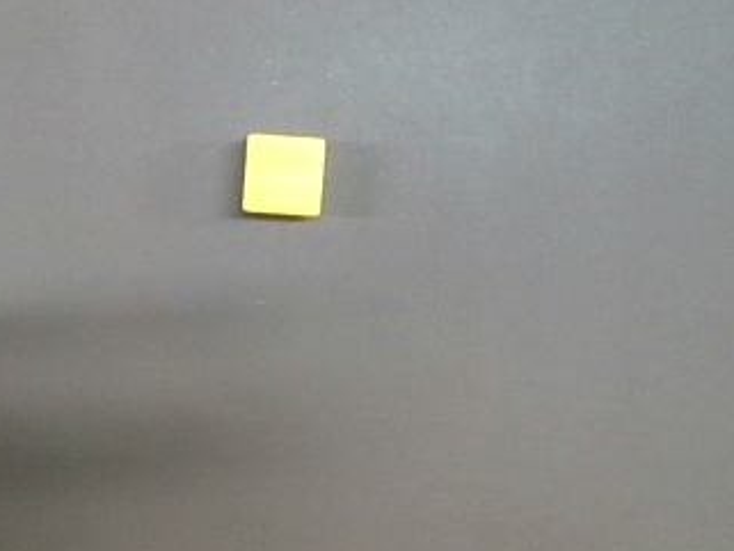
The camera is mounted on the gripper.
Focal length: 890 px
Q1. Do you have the block in sight? Return a boolean.
A1. True

Q2. Can you tell how far the point at x=376, y=33 is from the camera? No need to be exact.
A2. 602 mm.

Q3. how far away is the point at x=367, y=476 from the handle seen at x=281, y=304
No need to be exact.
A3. This image doesn't seem to have a handle in it.

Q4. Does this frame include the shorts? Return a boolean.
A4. False

Q5. How far does the point at x=10, y=490 sit from the point at x=74, y=78? No need to be exact.
A5. 298 mm.

